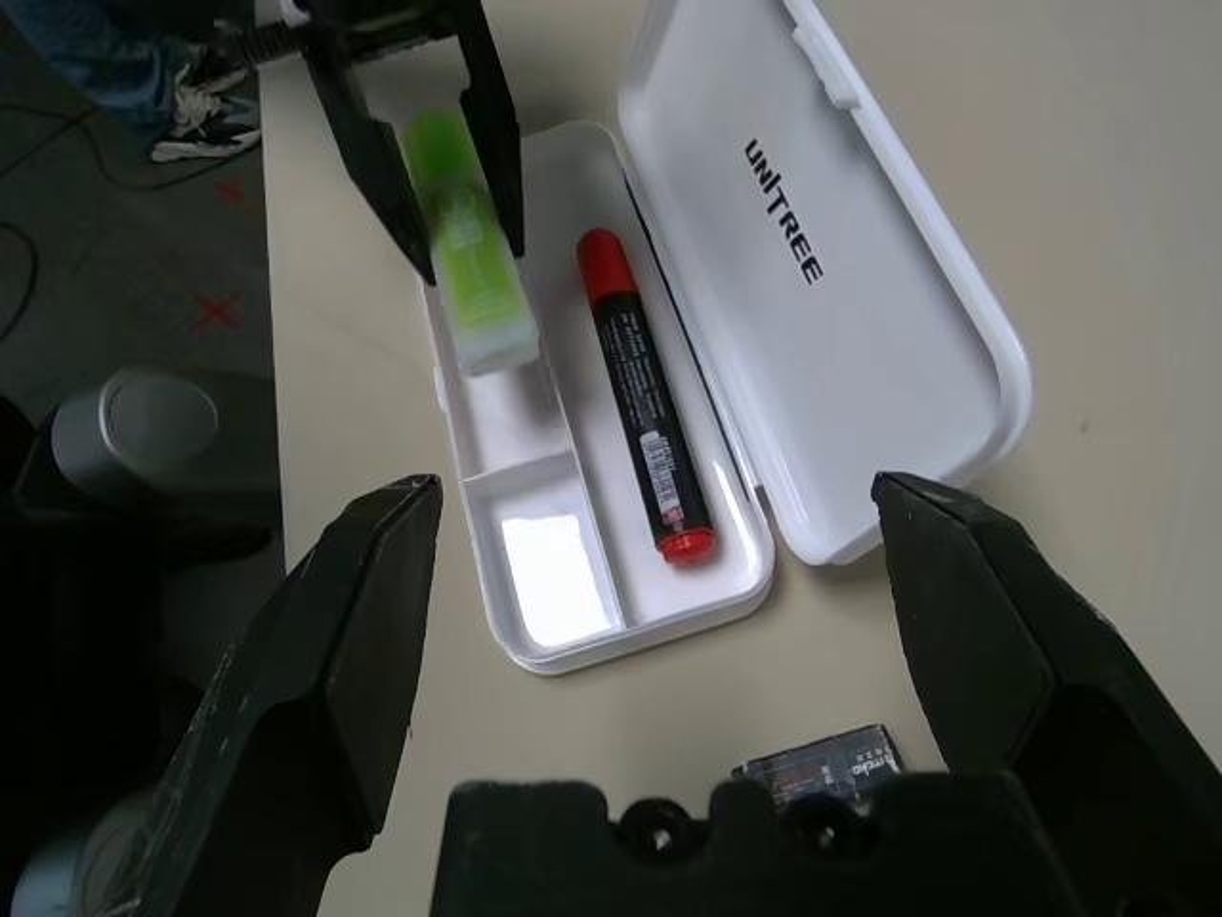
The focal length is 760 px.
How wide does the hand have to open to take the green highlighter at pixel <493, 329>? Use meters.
0.02 m
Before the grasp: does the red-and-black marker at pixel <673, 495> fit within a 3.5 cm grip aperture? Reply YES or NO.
YES
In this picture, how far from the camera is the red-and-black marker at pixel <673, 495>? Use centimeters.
22 cm
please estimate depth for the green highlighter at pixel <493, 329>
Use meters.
0.22 m
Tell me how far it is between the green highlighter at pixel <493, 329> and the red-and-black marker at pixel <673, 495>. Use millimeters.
71 mm
